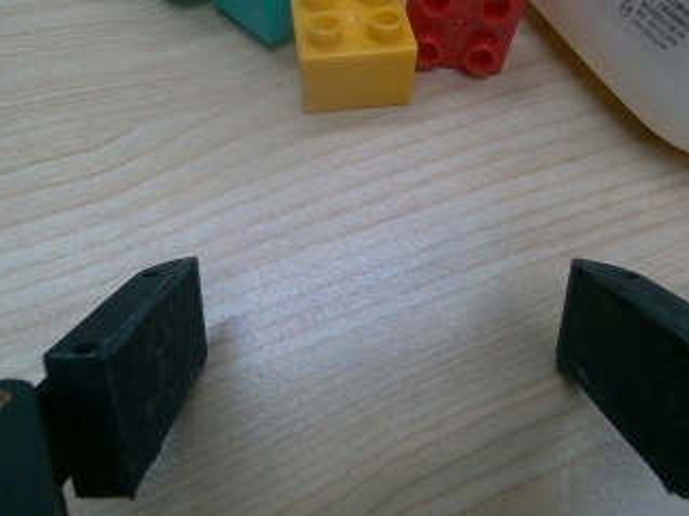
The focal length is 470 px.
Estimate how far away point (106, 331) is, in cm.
6.3
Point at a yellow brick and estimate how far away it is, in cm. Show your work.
Pixel: (355, 35)
Endpoints: (299, 57), (415, 45)
Apparent span = sqrt((415 - 299)^2 + (57 - 45)^2) = 117 px
Physical span ≈ 3.1 cm
Distance = focal length * physical span / apparent span = 470 * 3.1 / 117 = 12.5 cm
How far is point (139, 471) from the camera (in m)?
0.07
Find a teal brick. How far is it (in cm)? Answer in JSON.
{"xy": [271, 26], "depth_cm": 14.3}
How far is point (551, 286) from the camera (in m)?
0.11
